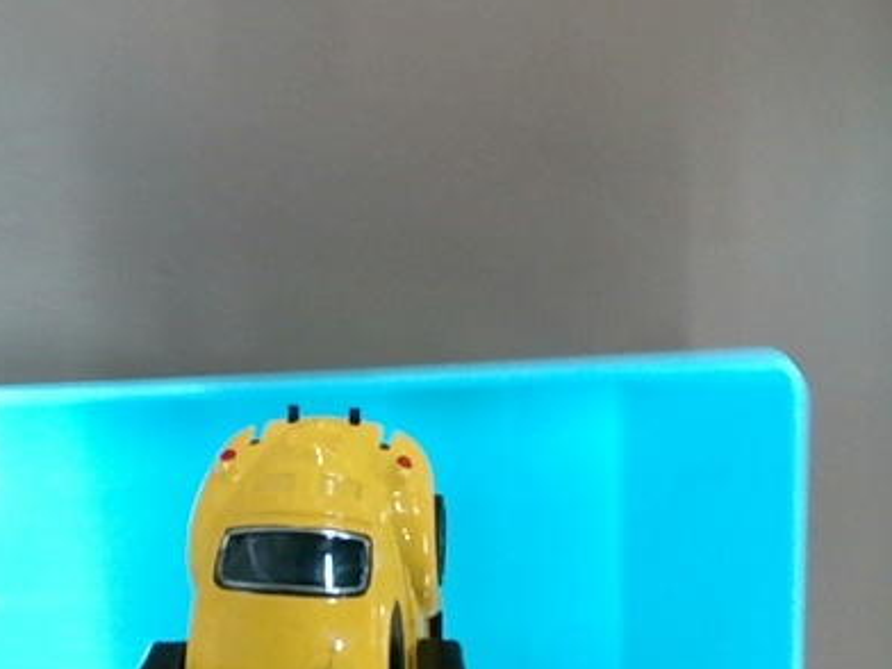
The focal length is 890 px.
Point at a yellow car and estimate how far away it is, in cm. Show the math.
Position in the image: (317, 533)
Endpoints: (188, 647), (415, 655)
Apparent size = sqrt((415 - 188)^2 + (655 - 647)^2) = 227 px
Actual size: about 3.7 cm
Depth = focal length * actual size / apparent size = 890 * 3.7 / 227 = 14.5 cm
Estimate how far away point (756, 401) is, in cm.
32.1
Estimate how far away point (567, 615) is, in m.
0.39
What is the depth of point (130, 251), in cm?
33.7
